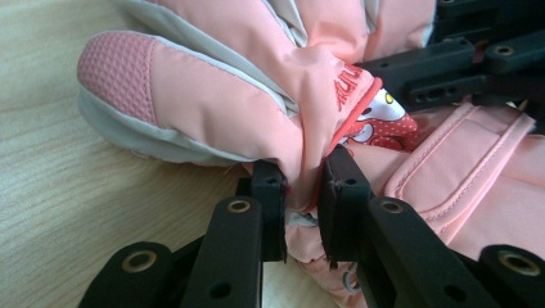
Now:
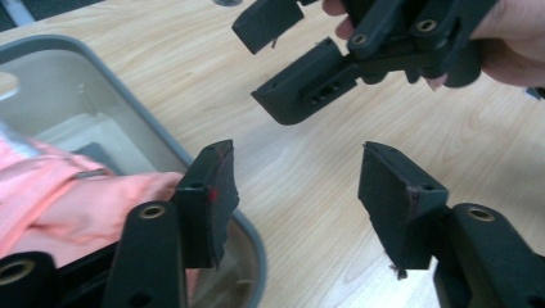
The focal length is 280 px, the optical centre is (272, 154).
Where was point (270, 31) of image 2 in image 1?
moved
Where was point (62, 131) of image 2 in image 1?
out of view
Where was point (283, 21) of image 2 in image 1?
moved
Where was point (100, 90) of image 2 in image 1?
out of view
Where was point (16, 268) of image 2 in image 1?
on the gripper
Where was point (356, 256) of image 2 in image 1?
out of view
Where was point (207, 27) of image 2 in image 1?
out of view
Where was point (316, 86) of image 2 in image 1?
moved
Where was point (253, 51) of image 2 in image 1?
moved
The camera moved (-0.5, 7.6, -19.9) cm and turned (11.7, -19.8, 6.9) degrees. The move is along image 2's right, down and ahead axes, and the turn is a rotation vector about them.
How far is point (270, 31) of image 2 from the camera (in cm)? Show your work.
In image 1: it moved, so can't triangulate
Depth by eye ≈ 17.6 cm
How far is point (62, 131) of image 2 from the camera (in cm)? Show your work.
In image 1: out of view, so can't triangulate
Depth by eye ≈ 27.6 cm
